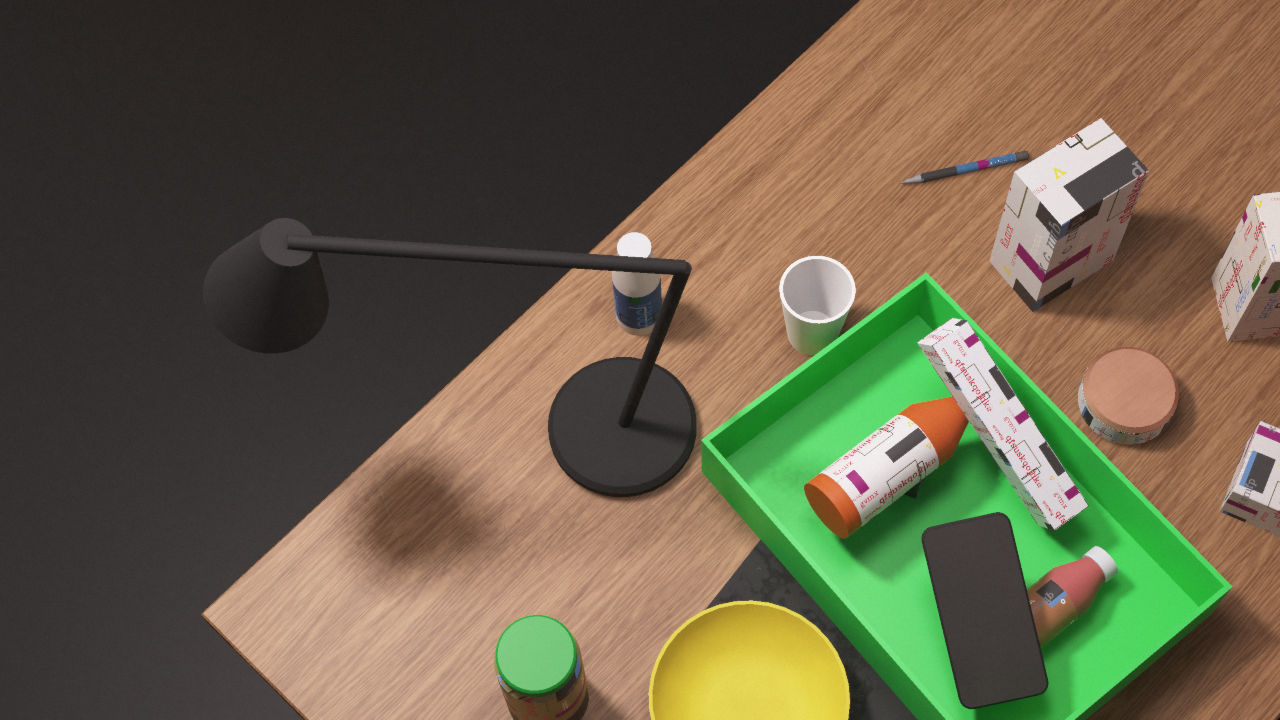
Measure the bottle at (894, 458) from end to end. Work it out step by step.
Physical size ≈ 15.5 cm
Endpoints: (818, 517), (960, 408)
Size in the image = √((960 − 818)² + (517 − 408)²) = 179 px
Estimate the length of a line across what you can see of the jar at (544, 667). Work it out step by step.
Physical size ≈ 7.2 cm
Endpoints: (494, 667), (583, 667)
Size in the image = 583 − 494 = 89 px
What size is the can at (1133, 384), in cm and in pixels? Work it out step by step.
Physical size ≈ 8.9 cm
Endpoints: (1106, 439), (1149, 352)
Size in the image = √((1149 − 1106)² + (439 − 352)²) = 97 px
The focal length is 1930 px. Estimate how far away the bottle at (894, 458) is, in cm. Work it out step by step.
Distance = focal length × physical size / size in the image = 1930 × 15.5 / 179 = 167.1 cm
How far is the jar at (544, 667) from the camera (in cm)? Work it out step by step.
Distance = focal length × physical size / size in the image = 1930 × 7.2 / 89 = 156.1 cm
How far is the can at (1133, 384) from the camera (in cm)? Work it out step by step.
Distance = focal length × physical size / size in the image = 1930 × 8.9 / 97 = 177.1 cm
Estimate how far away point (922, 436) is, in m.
1.646
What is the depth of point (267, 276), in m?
1.415
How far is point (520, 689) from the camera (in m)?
1.524
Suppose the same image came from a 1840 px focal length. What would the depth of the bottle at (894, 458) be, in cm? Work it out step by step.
Distance = focal length × physical size / size in the image = 1840 × 15.5 / 179 = 159.3 cm
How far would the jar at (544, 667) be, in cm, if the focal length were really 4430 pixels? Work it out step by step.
Distance = focal length × physical size / size in the image = 4430 × 7.2 / 89 = 358.4 cm
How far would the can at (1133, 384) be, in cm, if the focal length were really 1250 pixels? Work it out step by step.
Distance = focal length × physical size / size in the image = 1250 × 8.9 / 97 = 114.7 cm
